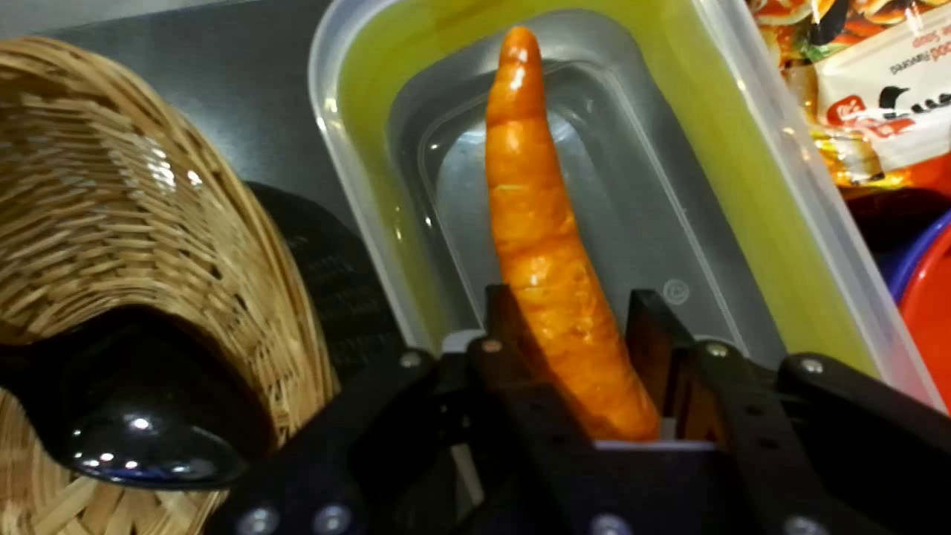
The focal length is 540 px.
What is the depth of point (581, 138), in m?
0.215
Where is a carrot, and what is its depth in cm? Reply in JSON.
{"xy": [550, 277], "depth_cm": 16.2}
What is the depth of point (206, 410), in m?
0.177
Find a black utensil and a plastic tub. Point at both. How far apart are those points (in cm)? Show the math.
Black utensil: at (150, 420), depth ≈ 17.5 cm
Plastic tub: at (404, 102), depth ≈ 20.8 cm
Offset in the image plane ≈ 13.6 cm
Depth offset = 20.8 − 17.5 = 3.3 cm
Straight-line distance = √(offset in the image plane² + depth offset²) = √(13.6² + 3.3²) = 14.0 cm
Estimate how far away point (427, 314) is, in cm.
19.8
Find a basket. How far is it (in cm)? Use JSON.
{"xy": [137, 227], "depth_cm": 18.6}
